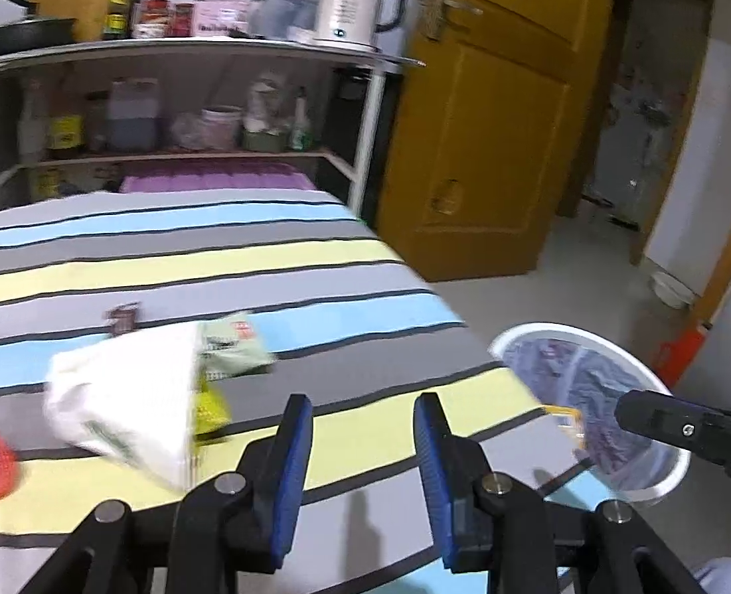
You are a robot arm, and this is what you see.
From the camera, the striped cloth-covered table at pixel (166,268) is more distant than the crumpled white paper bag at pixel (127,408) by 17cm.
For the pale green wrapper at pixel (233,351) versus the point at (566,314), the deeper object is the point at (566,314).
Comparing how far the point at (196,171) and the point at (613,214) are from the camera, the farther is the point at (613,214).
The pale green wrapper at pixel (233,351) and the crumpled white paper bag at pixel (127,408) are 10cm apart.
